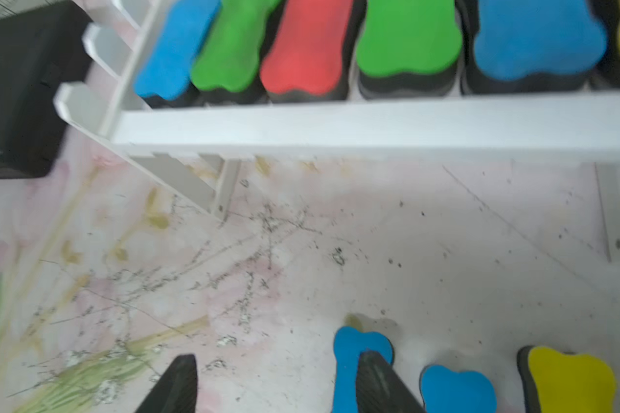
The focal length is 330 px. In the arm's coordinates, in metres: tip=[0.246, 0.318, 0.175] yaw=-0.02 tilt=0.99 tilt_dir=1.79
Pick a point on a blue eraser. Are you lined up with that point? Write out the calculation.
Blue eraser: at (351, 341)
Spot straight below the gripper: (352, 371)
Error right in the picture ≈ 0.004 m
Error up in the picture ≈ 0.016 m
Picture right, in the arm's axes = (cos(yaw), sin(yaw)) = (cos(-0.02), sin(-0.02)) = (1.000, -0.020)
Picture up, in the arm's axes = (-sin(yaw), cos(yaw)) = (0.020, 1.000)
Move = error right × picture right + error up × picture up = 0.004 × (1.000, -0.020) + 0.016 × (0.020, 1.000) = (0.004, 0.016) m
Goal = tip + move = (0.246, 0.318) + (0.004, 0.016) = (0.250, 0.334) m
Length of the move = √(0.004² + 0.016²) = 0.016 m
Lined up (within 0.02 m)? 0.016 < 0.02, so yes
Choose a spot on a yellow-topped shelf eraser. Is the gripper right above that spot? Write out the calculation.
Yellow-topped shelf eraser: at (569, 383)
Spot straight below the gripper: (352, 371)
Error right in the picture ≈ 0.116 m
Error up in the picture ≈ -0.006 m
Picture right, in the arm's axes = (cos(yaw), sin(yaw)) = (cos(-0.02), sin(-0.02)) = (1.000, -0.020)
Picture up, in the arm's axes = (-sin(yaw), cos(yaw)) = (0.020, 1.000)
Move = error right × picture right + error up × picture up = 0.116 × (1.000, -0.020) + (-0.006) × (0.020, 1.000) = (0.116, -0.008) m
Goal = tip + move = (0.246, 0.318) + (0.116, -0.008) = (0.362, 0.310) m
Length of the move = √(0.116² + (-0.008)²) = 0.116 m
Lined up (within 0.02 m)? 0.116 ≥ 0.02, so no
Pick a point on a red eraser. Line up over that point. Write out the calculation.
Red eraser: at (305, 66)
Spot straight below the gripper: (352, 371)
Error right in the picture ≈ 0.014 m (measured in the arm's xy plane; from this camera angle, the point appears left of the landing spot)
Error up in the picture ≈ 0.108 m
Picture right, in the arm's axes = (cos(yaw), sin(yaw)) = (cos(-0.02), sin(-0.02)) = (1.000, -0.020)
Picture up, in the arm's axes = (-sin(yaw), cos(yaw)) = (0.020, 1.000)
Move = error right × picture right + error up × picture up = 0.014 × (1.000, -0.020) + 0.108 × (0.020, 1.000) = (0.016, 0.108) m
Goal = tip + move = (0.246, 0.318) + (0.016, 0.108) = (0.262, 0.426) m
Length of the move = √(0.016² + 0.108²) = 0.109 m
Lined up to begin with (within 0.02 m)? 0.109 ≥ 0.02, so no
